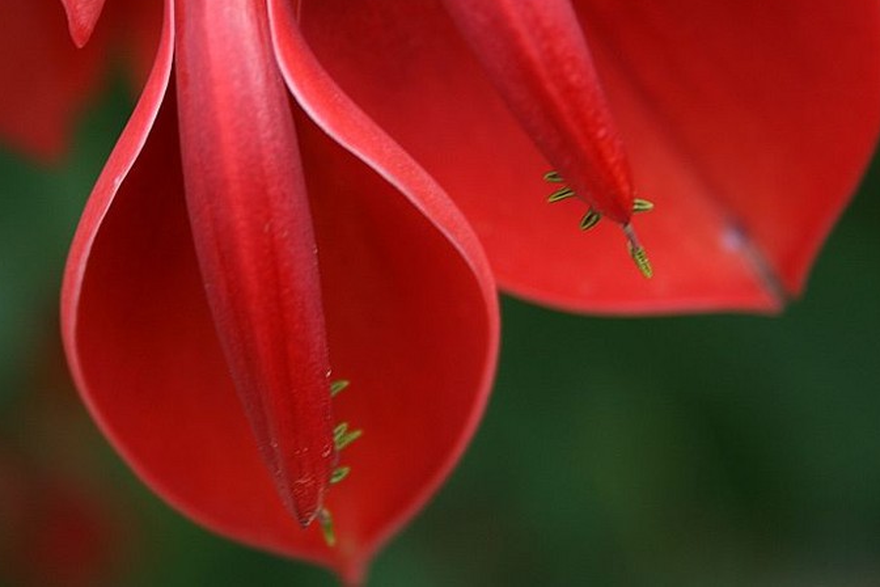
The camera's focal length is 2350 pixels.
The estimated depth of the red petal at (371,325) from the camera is 17 centimetres.
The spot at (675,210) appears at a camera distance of 18 centimetres.
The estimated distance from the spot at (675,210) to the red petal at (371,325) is 3 centimetres.
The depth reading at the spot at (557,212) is 18 centimetres.
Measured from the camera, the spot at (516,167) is 18 centimetres away.
